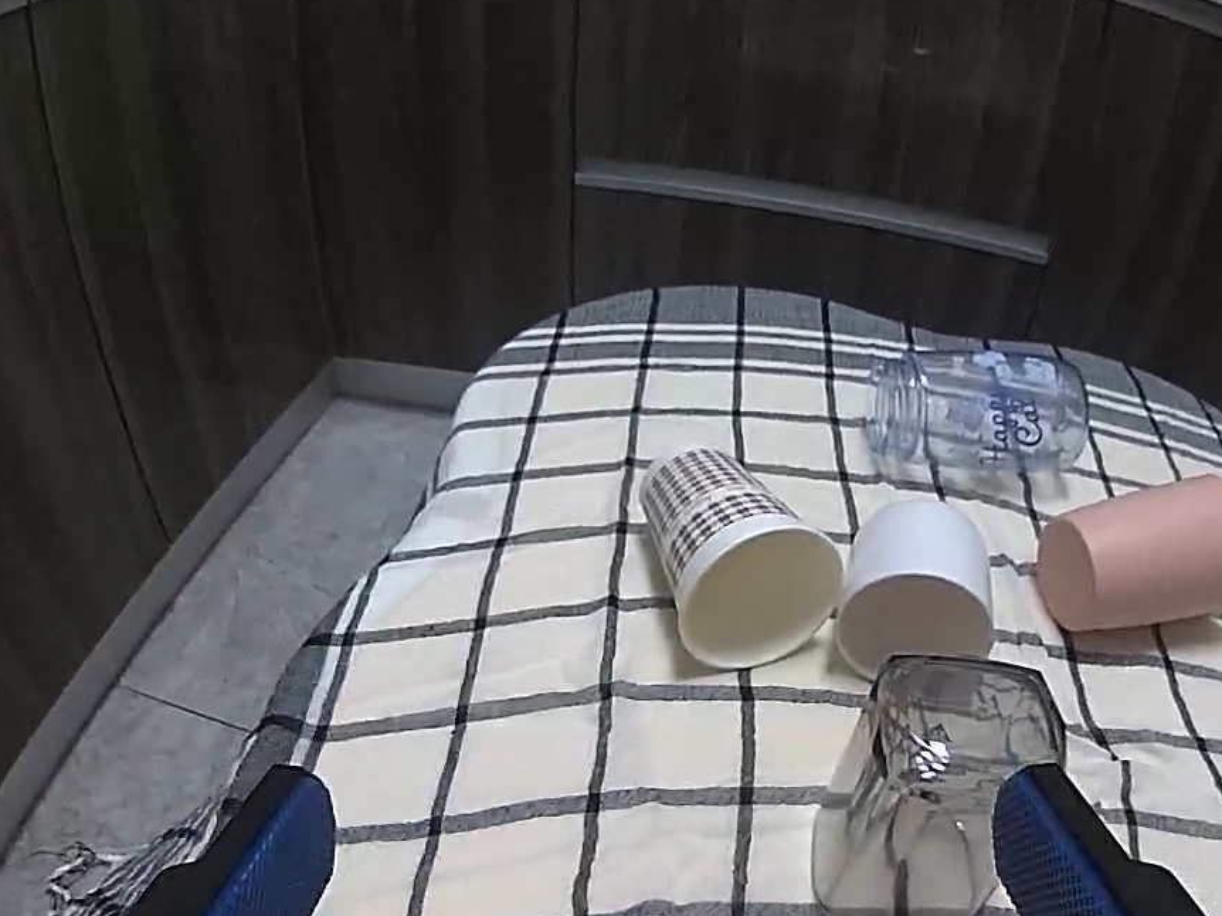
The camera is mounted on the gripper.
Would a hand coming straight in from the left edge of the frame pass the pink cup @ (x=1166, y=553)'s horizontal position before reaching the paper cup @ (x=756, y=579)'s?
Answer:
no
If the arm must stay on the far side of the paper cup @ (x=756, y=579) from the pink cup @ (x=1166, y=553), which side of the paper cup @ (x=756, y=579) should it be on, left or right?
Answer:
left
